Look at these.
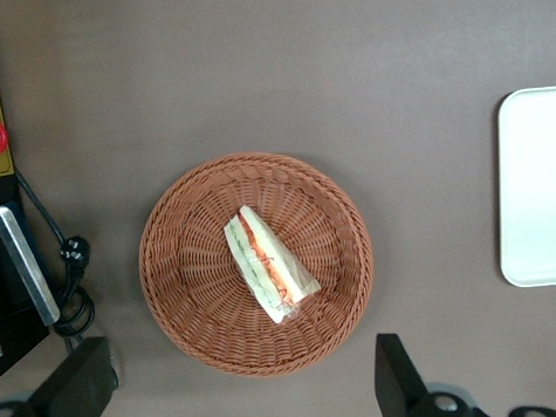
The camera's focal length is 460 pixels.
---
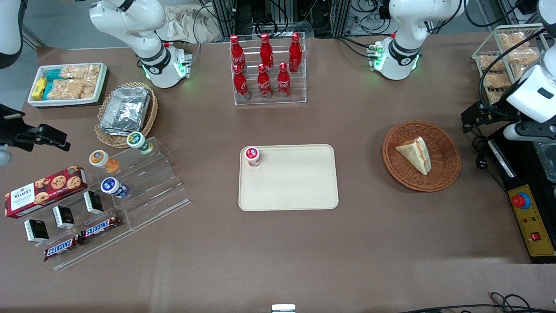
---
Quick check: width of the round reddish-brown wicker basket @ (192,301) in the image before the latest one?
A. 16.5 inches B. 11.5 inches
B
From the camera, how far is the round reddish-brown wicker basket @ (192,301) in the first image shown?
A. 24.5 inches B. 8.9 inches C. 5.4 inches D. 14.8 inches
A
